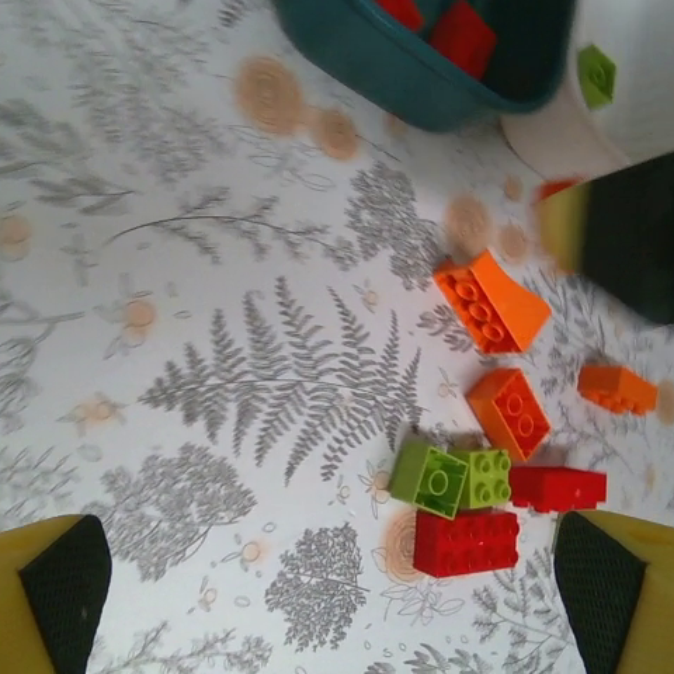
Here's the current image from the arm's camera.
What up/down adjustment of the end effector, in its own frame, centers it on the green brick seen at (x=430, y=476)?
down: 12.0 centimeters
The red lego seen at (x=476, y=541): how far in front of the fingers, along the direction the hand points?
15.6 centimeters
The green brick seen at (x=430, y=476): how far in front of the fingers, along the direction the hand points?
15.8 centimeters
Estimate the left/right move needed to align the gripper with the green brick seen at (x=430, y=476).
right: 5.5 centimeters
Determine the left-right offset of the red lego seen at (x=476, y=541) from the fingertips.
right: 8.5 centimeters
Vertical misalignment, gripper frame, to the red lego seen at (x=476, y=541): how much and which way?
down: 16.4 centimeters
